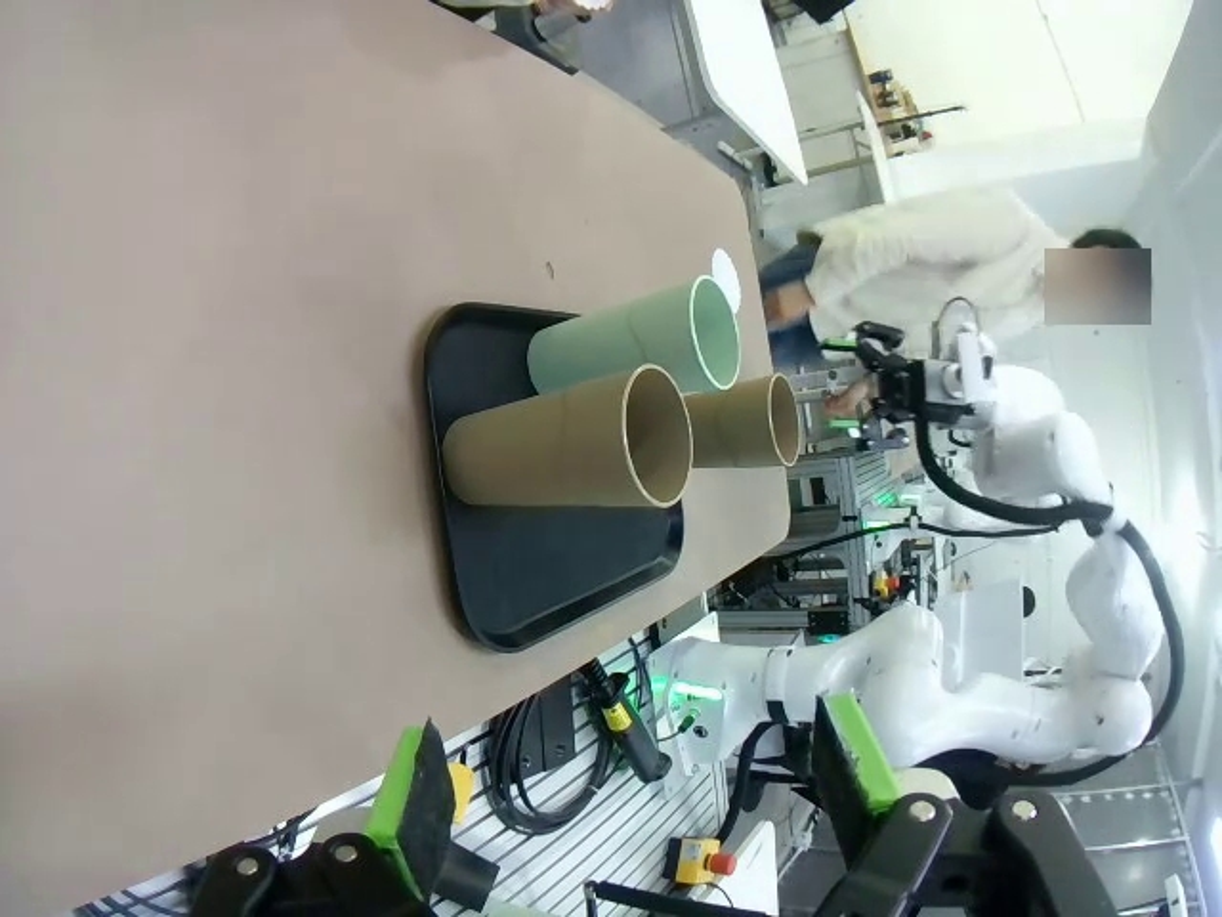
### Can I get the width of the tan cup at (604, 440)?
3 inches.

### how long is the tan cup at (604, 440)
7 inches.

